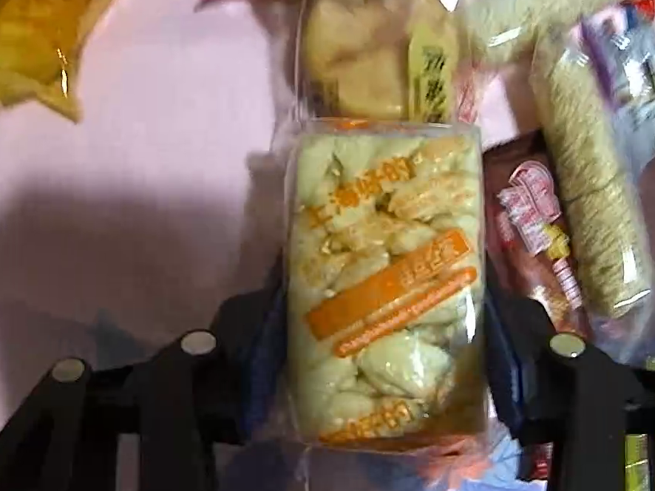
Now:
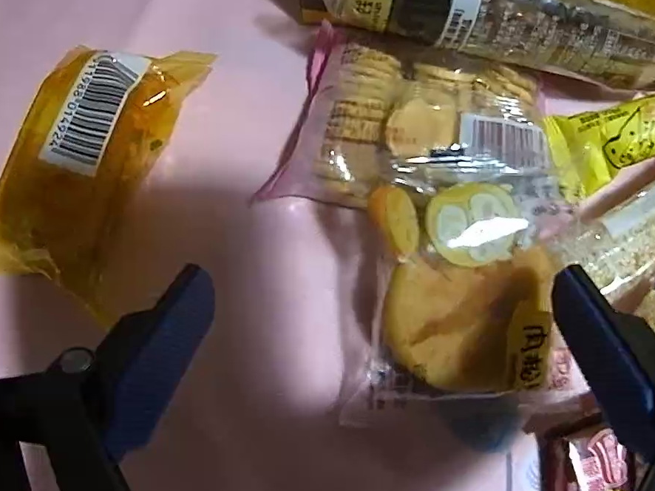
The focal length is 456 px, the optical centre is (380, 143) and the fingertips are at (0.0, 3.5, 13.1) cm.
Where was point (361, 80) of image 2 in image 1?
out of view
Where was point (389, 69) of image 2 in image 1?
out of view
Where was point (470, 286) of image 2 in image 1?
[374, 21]
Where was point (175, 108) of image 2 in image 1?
out of view
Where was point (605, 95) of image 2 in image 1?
out of view
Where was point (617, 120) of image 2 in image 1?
out of view
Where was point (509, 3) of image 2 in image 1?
out of view
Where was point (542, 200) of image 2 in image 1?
out of view
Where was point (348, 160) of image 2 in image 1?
out of view
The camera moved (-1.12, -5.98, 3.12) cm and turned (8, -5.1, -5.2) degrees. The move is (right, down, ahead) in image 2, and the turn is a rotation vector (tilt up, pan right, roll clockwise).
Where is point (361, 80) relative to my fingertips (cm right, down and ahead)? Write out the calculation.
In image 1: out of view, so can't triangulate
Depth by eye ≈ 16.1 cm
Right of the camera = (x − centre x) × depth / focal length = (361 − 380) × 16.1 / 456 = -0.7 cm
Down from the camera = (y − centre y) × depth / focal length = (80 − 143) × 16.1 / 456 = -2.2 cm
Offset = (right, down, depth) − fingertips = (-0.7, -2.2, 16.1) − (0.0, 3.5, 13.1) = (-0.7, -5.7, 3.0) cm
Would closing now pinch that exact spot? no
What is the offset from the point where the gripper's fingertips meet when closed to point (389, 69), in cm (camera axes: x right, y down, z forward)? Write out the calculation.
In image 1: out of view, so can't triangulate
Depth by eye ≈ 16.4 cm
Right of the camera = (x − centre x) × depth / focal length = (389 − 380) × 16.4 / 456 = 0.3 cm
Down from the camera = (y − centre y) × depth / focal length = (69 − 143) × 16.4 / 456 = -2.7 cm
Offset = (right, down, depth) − fingertips = (0.3, -2.7, 16.4) − (0.0, 3.5, 13.1) = (0.3, -6.2, 3.3) cm
Would closing now pinch that exact spot? no
